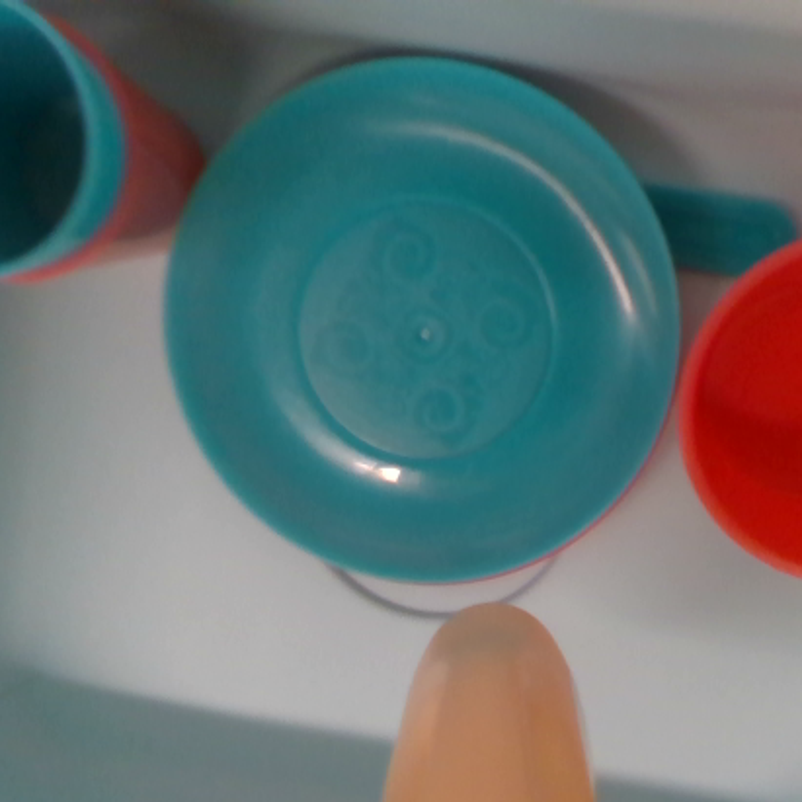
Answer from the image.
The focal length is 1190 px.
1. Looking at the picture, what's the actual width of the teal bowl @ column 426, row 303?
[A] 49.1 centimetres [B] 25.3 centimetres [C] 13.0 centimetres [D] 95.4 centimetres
[C] 13.0 centimetres
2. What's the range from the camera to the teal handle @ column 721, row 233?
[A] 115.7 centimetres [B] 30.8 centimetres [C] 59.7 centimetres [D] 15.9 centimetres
[B] 30.8 centimetres
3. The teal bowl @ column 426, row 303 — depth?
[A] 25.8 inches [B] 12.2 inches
[B] 12.2 inches
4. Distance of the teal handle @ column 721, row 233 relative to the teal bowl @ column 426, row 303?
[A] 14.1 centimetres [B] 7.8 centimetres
[B] 7.8 centimetres
